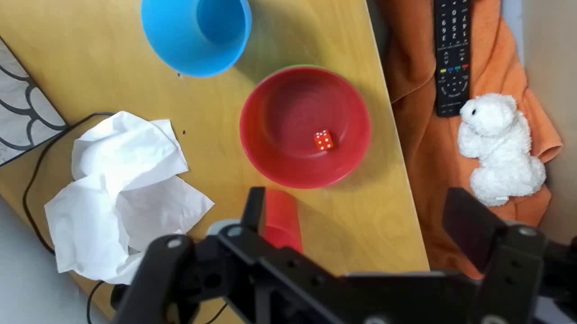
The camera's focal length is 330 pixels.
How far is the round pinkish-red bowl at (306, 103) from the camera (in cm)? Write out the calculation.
Real size ~ 12.0 cm
Edge pixels: (240, 127), (370, 127)
Size in pixels = 370 - 240 = 130 px
Depth = focal length * real size / size in pixels = 330 * 12.0 / 130 = 30.5 cm
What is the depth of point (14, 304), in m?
0.408
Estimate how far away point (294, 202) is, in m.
0.400
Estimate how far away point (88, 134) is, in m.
0.365
